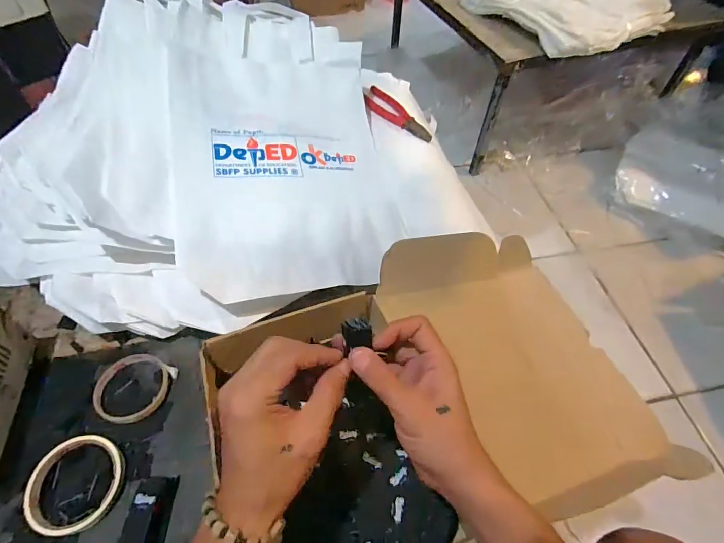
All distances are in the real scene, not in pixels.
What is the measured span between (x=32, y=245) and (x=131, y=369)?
0.22 metres

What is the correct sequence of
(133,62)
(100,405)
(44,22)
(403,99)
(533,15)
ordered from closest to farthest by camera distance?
1. (100,405)
2. (133,62)
3. (403,99)
4. (533,15)
5. (44,22)

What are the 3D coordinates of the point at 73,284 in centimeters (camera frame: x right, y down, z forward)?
(-37.1, 1.5, 49.3)

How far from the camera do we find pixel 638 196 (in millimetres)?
1144

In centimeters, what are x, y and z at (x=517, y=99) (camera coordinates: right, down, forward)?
(49.1, -55.0, 124.2)

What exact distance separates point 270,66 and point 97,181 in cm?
34.7

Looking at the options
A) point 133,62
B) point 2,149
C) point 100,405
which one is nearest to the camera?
point 100,405

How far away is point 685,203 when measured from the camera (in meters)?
1.24

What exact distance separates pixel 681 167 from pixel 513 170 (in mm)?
513

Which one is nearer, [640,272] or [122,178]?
[122,178]

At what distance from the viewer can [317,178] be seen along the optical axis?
587 millimetres

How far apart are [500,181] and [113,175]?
3.523ft

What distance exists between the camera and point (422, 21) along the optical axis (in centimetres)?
146.6

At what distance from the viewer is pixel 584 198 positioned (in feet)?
3.82

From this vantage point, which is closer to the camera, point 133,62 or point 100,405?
point 100,405

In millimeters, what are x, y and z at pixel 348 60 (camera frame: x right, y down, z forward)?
(-25, -377, 683)

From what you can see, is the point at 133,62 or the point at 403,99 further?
the point at 403,99

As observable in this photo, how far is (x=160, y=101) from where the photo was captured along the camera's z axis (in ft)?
1.84

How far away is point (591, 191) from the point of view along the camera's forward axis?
1.21 m

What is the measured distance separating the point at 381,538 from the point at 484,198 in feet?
3.35

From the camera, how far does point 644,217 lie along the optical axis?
3.763 feet

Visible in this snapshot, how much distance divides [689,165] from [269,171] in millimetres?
1326

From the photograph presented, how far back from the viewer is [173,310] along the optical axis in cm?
50.1
